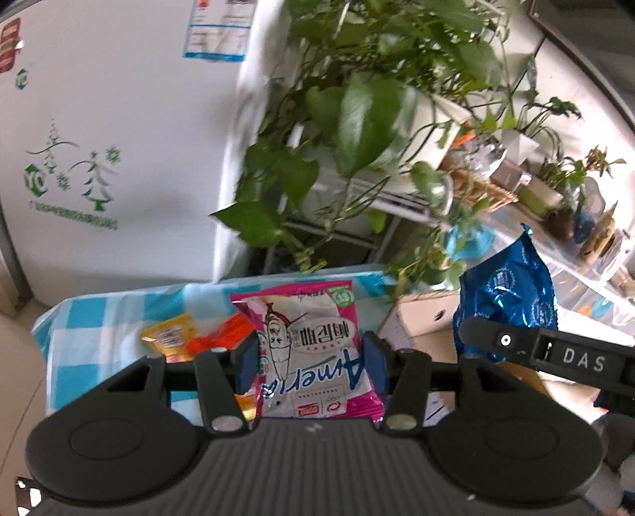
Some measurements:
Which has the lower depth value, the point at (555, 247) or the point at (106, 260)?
point at (106, 260)
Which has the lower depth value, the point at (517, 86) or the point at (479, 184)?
point at (479, 184)
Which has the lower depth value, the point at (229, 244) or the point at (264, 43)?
point at (264, 43)
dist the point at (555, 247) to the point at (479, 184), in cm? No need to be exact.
32
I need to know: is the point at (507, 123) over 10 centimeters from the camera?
Yes.
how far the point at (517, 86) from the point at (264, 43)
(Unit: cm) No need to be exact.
71
